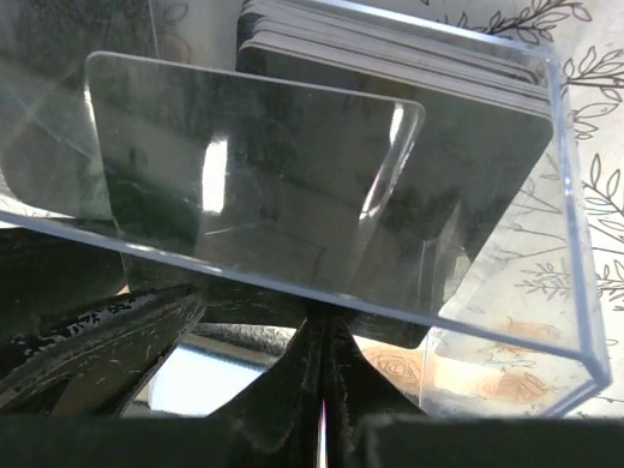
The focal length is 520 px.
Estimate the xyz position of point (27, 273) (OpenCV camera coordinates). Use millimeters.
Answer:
(-55, 8, 100)

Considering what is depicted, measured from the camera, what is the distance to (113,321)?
96 mm

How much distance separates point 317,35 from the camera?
0.321ft

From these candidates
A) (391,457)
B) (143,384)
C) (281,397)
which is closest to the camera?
(391,457)

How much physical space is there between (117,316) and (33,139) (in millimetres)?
66

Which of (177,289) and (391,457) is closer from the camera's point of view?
(391,457)

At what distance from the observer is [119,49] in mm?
114

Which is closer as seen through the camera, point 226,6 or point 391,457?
point 391,457

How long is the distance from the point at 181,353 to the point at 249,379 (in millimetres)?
30

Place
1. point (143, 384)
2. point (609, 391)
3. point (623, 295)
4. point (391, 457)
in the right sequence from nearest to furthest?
point (391, 457) < point (143, 384) < point (623, 295) < point (609, 391)

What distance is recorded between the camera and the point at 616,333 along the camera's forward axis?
0.506 ft

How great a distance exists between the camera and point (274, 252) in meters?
0.119

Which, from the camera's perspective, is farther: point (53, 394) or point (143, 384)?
point (143, 384)

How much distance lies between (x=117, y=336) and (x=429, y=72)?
76mm

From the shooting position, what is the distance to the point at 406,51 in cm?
9.6

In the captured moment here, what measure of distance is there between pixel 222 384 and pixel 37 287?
134mm

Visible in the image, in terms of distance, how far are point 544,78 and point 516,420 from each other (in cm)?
8.0

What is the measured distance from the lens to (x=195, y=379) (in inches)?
8.94

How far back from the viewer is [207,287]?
128mm

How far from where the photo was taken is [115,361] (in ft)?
0.329

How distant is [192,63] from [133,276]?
2.02 inches

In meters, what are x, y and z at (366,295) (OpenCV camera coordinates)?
(0.013, 0.015, 0.123)

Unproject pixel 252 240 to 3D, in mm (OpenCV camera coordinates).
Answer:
(-13, 2, 119)
